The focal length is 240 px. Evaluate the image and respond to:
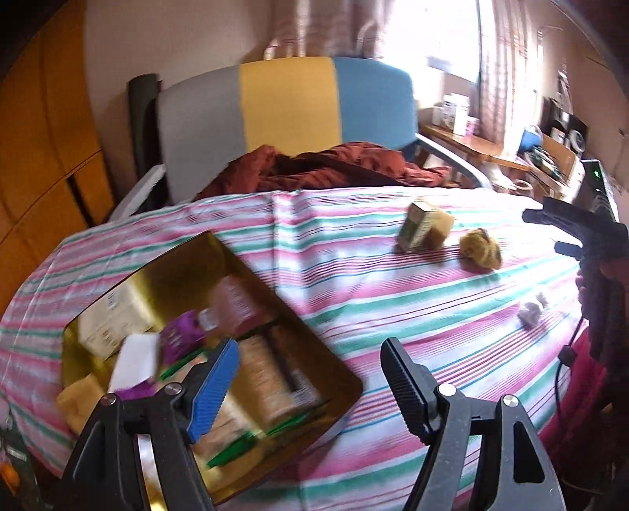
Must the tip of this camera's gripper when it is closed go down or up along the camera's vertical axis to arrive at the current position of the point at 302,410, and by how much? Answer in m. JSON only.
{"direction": "down", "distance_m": 0.073}

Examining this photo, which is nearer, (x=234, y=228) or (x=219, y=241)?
(x=219, y=241)

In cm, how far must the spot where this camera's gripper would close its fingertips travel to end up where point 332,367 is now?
8.5

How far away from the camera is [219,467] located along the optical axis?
155 millimetres

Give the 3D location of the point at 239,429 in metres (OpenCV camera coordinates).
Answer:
(-0.055, 0.123, 0.159)

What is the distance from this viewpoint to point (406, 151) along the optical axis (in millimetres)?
937

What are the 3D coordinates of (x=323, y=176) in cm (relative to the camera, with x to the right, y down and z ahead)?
(3.5, -24.2, 56.0)

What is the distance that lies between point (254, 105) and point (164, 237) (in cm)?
69.9

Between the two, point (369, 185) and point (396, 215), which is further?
point (369, 185)

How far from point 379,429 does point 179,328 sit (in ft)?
0.716

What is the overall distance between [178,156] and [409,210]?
952 mm

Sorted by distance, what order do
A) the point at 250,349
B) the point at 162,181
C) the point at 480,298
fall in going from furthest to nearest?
the point at 162,181 > the point at 480,298 > the point at 250,349

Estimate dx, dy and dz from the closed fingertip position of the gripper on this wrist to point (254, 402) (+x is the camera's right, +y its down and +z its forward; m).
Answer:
(-0.046, 0.072, 0.048)

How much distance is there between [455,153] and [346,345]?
3.774 ft

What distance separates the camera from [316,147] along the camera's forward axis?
2.926 ft

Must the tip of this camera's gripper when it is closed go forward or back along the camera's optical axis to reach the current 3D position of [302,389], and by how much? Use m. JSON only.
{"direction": "forward", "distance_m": 0.052}

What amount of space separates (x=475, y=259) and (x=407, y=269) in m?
0.120

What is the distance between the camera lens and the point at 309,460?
0.161m

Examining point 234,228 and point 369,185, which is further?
point 369,185

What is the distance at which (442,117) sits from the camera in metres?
1.028

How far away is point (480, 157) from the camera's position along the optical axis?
2.509 feet

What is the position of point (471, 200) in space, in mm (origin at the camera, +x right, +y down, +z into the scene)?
(397, -181, 472)

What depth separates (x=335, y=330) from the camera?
0.830ft

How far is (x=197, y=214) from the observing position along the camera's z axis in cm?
43.7

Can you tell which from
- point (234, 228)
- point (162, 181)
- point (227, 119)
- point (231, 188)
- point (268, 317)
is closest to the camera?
point (268, 317)

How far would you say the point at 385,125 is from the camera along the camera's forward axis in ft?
2.825

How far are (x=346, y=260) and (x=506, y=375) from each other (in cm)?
25.9
